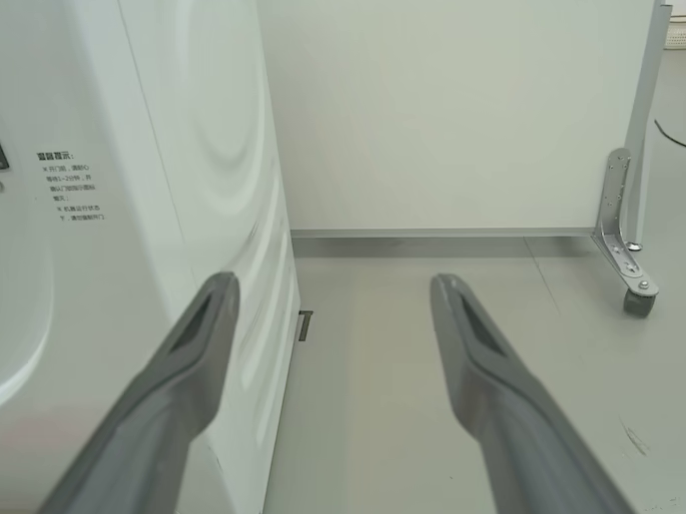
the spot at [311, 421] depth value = 27 in
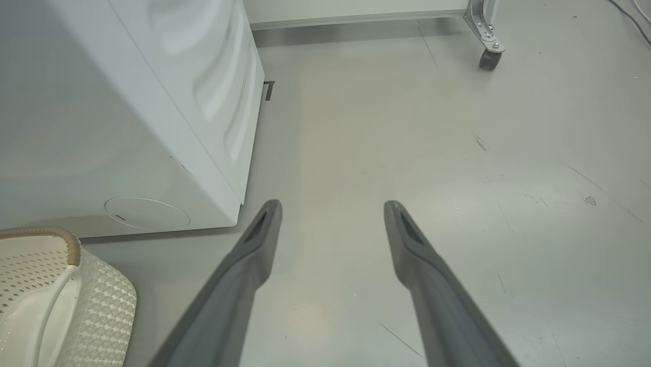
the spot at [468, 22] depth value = 28 in
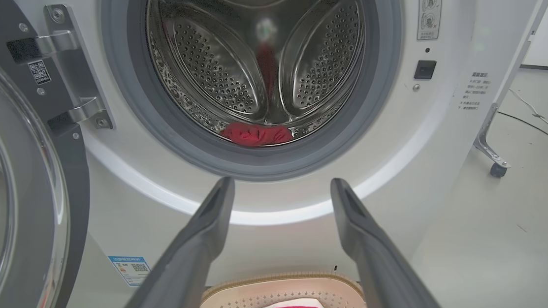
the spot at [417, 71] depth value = 11 in
